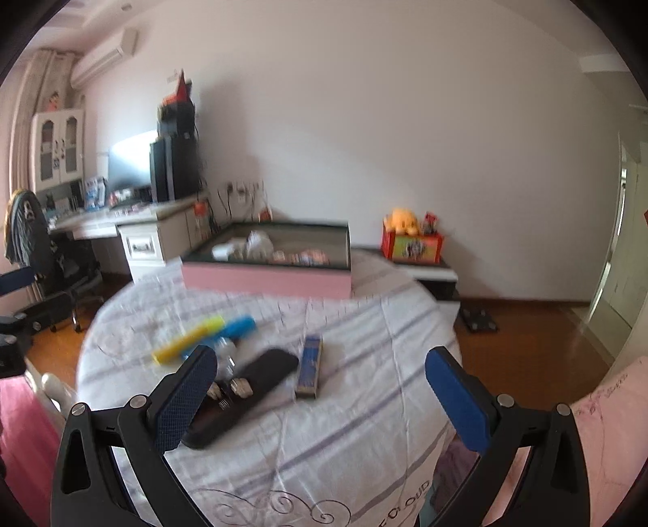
What is the direct line distance between point <191, 287> and point <510, 316>, in centimeters? No need to be exact. Spell it out. two hundred five centimetres
What is the direct line distance between point <452, 286> and point <361, 255>, in centimeters? No need to be exact. Spell it out. ninety-one centimetres
What is the direct line distance between point <239, 105> and point <398, 170>, in centimeters? No need to be exact. Spell it out. one hundred three centimetres
I need to know if point <452, 286> is closer than 190 centimetres to the camera. (yes/no) yes
Can you tell if point <510, 316> is more than 90 centimetres away from the camera? (yes/no) yes
Of the two, point <361, 255> and point <296, 146>, which is closest to the camera? point <361, 255>
